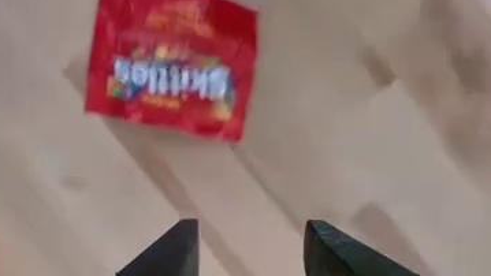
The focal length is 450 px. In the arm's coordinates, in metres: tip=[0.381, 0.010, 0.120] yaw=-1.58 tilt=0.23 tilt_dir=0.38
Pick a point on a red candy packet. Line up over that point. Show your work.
Red candy packet: pixel (173, 62)
Going straight down, the gripper lands at: (263, 170)
Gap right in the image ~ -0.046 m
Gap up in the image ~ 0.055 m
Image right, in the arm's axes = (cos(yaw), sin(yaw)) = (cos(-1.58), sin(-1.58)) = (-0.009, -1.000)
Image up, in the arm's axes = (-sin(yaw), cos(yaw)) = (1.000, -0.009)
Move = gap right * image right + gap up * image up = -0.046 * (-0.009, -1.000) + 0.055 * (1.000, -0.009) = (0.055, 0.046) m
Target = tip + move = (0.381, 0.010) + (0.055, 0.046) = (0.436, 0.056) m
Distance to move = sqrt(0.055**2 + 0.046**2) = 0.072 m
Lined up to begin with (within 0.02 m)? 0.072 >= 0.02, so no
